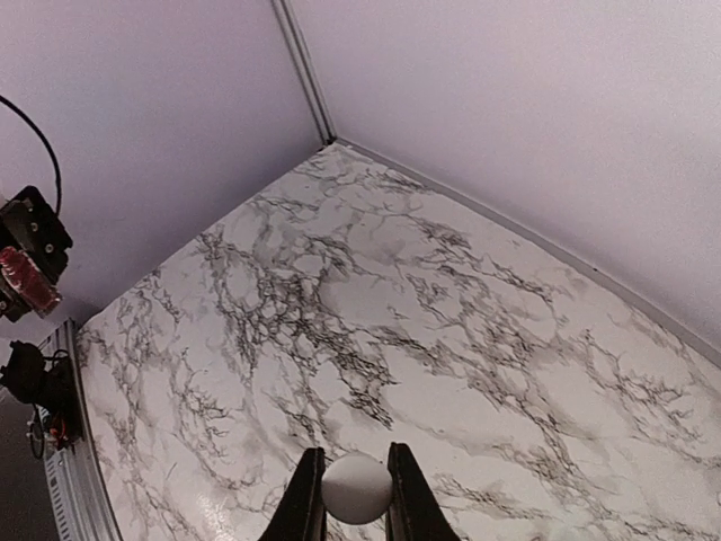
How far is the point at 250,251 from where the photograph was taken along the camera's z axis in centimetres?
66.4

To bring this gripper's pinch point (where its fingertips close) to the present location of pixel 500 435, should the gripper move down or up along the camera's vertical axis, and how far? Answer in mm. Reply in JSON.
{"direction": "down", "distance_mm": 126}

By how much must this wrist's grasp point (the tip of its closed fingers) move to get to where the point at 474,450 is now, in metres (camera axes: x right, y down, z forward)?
(0.129, 0.139, 0.270)

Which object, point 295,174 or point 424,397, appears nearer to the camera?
point 424,397

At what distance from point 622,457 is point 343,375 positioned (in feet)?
1.12

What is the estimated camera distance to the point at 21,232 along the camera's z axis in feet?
0.62

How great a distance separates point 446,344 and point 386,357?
0.245ft

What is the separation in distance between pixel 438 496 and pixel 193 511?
0.955 feet

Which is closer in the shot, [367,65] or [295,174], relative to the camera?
[367,65]

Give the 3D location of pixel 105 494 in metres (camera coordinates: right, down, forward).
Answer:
(-0.353, 0.325, 0.415)

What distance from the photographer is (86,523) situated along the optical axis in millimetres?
386

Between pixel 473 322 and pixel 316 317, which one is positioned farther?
pixel 316 317

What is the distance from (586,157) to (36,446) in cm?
96.9

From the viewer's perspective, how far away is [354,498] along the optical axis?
72 millimetres

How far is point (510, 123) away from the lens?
463mm

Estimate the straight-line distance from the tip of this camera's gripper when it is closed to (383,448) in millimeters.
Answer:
332

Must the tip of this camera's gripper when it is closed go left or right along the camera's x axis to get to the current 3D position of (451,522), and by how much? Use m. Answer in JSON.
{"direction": "right", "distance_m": 0.098}

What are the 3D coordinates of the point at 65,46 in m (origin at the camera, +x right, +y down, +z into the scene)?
(-0.486, -0.376, 0.463)

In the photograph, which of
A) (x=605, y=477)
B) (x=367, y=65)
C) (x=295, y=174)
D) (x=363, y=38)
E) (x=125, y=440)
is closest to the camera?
(x=605, y=477)

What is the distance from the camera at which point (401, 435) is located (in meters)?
0.40

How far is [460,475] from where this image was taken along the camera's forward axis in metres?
0.35

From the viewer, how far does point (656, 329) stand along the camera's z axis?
0.38 metres

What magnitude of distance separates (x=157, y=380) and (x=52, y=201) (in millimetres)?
398

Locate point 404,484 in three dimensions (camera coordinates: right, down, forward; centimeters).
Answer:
(1.1, 4.6, 7.3)

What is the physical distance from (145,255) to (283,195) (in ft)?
1.07

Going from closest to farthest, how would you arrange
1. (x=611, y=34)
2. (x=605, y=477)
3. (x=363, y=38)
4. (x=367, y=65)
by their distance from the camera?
(x=611, y=34), (x=605, y=477), (x=363, y=38), (x=367, y=65)

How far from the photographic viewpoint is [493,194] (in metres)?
0.58
